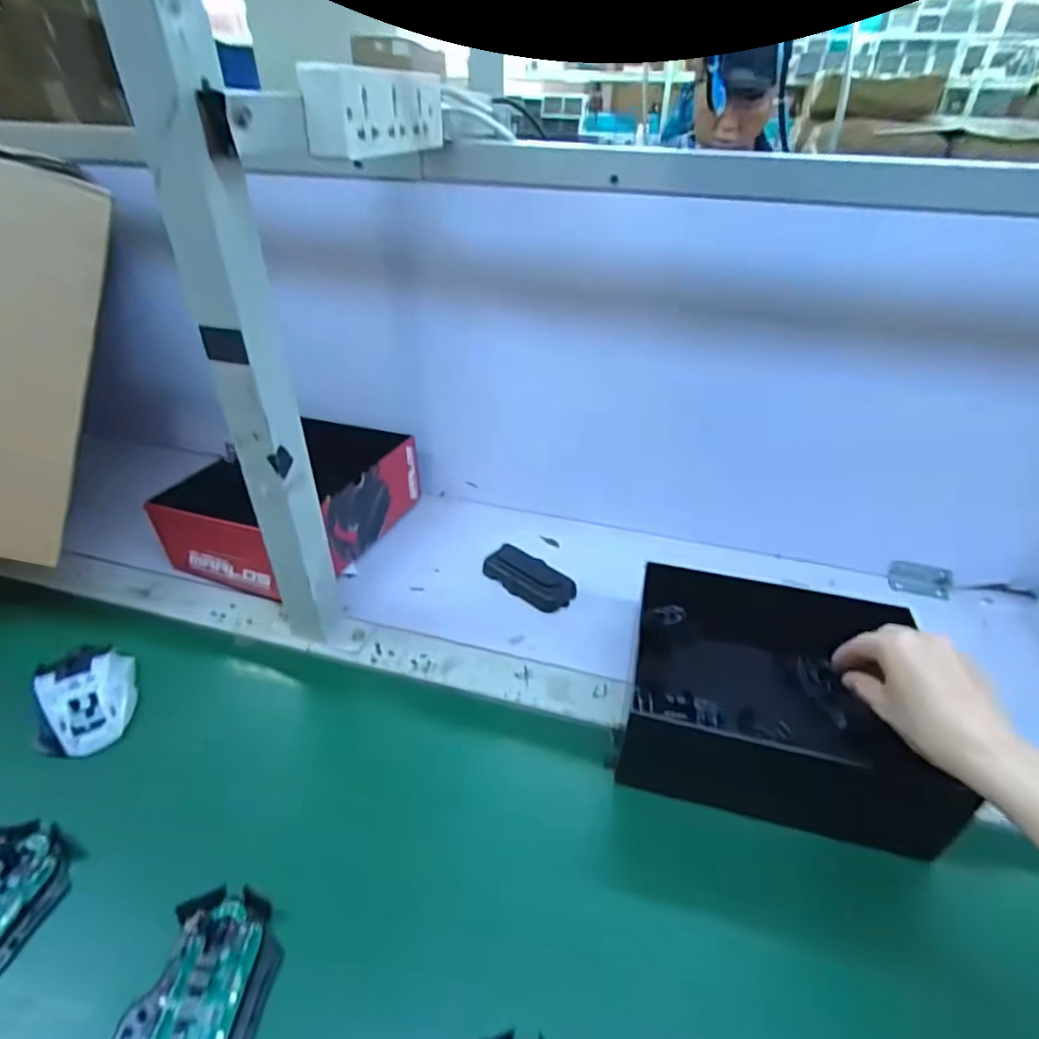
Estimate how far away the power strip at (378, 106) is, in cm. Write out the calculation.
Edges: (303, 112), (442, 112)
Actual span ≈ 10.1 cm
Apparent span = 442 - 303 = 139 px
Focal length ≈ 570 px
Distance from the camera = focal length * actual span / apparent span = 570 * 10.1 / 139 = 41.4 cm
